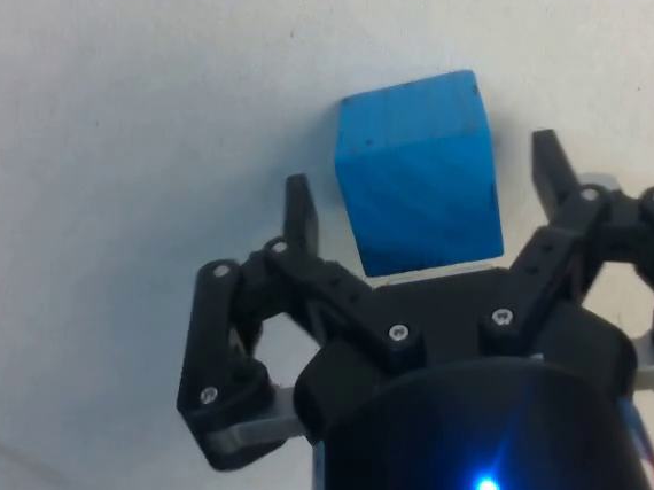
**How much length does the blue cube have? (in meters)**
~0.068 meters

**Tell me the width of the blue cube in the real world. (in meters)**
~0.048 meters

**How far into the scene is the blue cube, counting from the camera? (in meters)**
~0.221 meters

